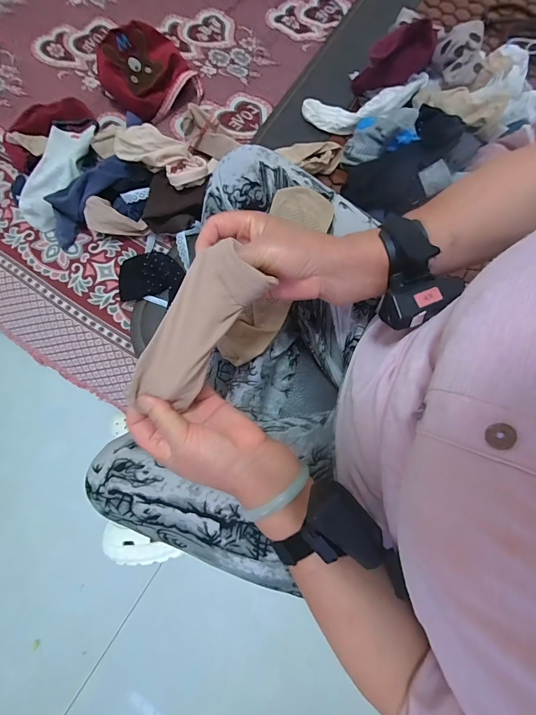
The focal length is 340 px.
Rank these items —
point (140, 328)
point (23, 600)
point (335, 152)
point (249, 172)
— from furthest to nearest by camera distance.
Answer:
point (23, 600) → point (335, 152) → point (140, 328) → point (249, 172)

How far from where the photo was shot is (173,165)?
48.2cm

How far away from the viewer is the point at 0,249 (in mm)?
540

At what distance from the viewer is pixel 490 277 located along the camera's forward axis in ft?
0.658

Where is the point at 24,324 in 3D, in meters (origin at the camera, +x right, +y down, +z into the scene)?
(-0.372, -0.051, 0.519)

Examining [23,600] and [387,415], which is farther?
[23,600]

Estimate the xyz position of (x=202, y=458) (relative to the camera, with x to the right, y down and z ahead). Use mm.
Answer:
(-55, 84, 283)

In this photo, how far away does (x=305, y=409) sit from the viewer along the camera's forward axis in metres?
0.477

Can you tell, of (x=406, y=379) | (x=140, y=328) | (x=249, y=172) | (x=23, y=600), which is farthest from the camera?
(x=23, y=600)

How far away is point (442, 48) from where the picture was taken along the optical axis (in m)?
0.532

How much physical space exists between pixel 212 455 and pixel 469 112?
1.974 ft

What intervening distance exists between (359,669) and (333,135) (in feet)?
2.262

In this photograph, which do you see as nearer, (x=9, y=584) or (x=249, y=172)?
(x=249, y=172)

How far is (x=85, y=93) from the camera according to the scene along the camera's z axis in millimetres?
648

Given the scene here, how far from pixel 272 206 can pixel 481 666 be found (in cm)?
40.2

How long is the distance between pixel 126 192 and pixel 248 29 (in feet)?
1.532

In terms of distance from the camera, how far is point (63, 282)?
52.3 cm

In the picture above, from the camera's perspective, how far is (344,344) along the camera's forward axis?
1.349 feet

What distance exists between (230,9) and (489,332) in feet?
2.914

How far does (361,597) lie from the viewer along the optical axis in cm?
25.9

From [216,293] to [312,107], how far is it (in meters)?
0.471

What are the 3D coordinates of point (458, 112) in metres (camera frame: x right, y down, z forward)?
(0.287, -0.369, 0.511)
